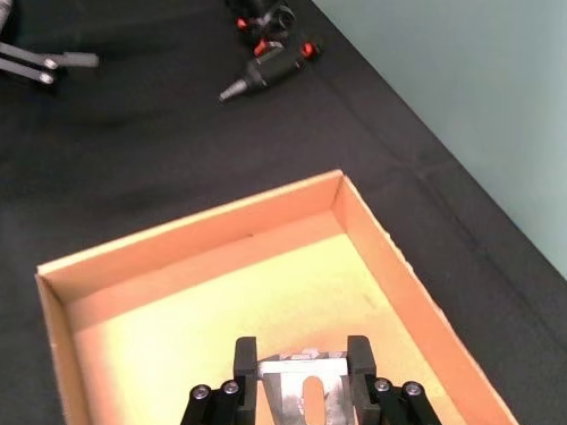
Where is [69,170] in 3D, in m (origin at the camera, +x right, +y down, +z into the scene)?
(-0.160, -0.031, 0.328)

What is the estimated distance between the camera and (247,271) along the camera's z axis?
302 mm

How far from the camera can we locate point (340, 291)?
0.994 feet

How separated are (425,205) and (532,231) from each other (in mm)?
415

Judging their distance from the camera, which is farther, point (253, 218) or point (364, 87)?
point (364, 87)

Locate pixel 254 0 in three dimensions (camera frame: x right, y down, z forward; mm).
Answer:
(-28, -202, 417)

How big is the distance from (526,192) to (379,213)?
42.3cm

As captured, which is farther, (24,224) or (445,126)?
(445,126)

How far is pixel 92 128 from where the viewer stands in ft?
1.158

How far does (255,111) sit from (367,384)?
0.288 m

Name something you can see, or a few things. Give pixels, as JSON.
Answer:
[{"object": "silver angle iron", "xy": [302, 392]}]

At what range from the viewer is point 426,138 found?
1.302 feet

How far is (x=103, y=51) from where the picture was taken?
0.406m

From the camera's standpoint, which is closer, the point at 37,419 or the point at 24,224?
the point at 37,419

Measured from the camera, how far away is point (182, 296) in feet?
0.938

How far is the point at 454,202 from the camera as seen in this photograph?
359mm

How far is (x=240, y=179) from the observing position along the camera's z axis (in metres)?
0.346

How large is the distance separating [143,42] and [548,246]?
611mm
